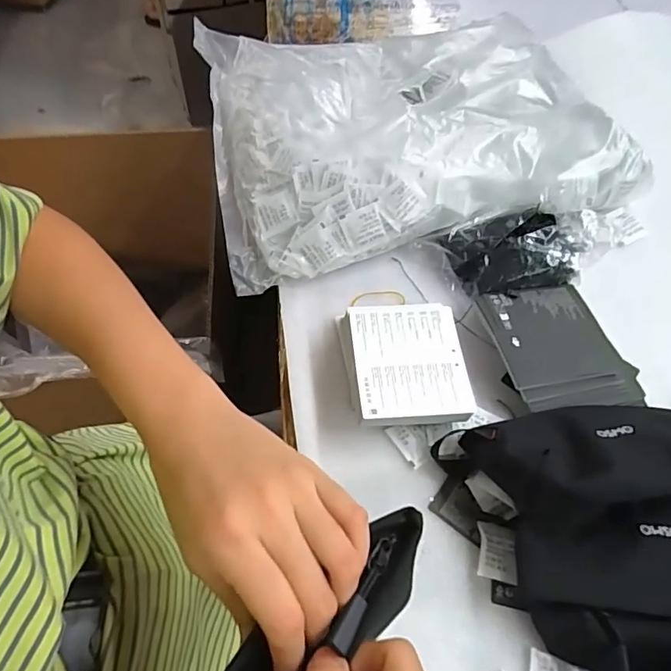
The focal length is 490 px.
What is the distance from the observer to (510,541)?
1.246 ft

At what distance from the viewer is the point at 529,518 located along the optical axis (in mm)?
359

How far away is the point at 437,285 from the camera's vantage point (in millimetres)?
509

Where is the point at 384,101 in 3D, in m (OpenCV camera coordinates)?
(0.052, -0.255, 0.535)

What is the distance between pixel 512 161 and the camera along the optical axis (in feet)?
1.687

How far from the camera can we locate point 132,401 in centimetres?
25.8

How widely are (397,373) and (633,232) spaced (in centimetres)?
36.4

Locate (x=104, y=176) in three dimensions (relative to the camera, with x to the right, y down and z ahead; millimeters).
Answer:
(-487, -333, 994)

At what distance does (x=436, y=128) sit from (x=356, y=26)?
409 mm

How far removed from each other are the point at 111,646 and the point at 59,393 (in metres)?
0.397

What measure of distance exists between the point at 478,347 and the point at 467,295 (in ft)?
0.187

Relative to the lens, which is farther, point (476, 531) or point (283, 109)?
point (283, 109)

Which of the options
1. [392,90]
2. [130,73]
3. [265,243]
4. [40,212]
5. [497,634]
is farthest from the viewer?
[130,73]

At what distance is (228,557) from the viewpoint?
19.1 centimetres

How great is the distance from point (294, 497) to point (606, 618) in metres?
0.244

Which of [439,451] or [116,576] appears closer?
[116,576]

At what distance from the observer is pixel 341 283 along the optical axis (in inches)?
20.03

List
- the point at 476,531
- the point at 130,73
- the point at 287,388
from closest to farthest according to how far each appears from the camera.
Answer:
the point at 476,531 → the point at 287,388 → the point at 130,73

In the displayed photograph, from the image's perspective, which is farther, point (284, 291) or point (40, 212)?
point (284, 291)

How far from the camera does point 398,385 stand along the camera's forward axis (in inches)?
15.84

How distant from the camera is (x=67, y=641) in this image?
0.827 ft

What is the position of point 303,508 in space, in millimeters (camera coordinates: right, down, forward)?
(-14, 75, 212)

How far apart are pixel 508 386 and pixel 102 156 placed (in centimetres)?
90.7
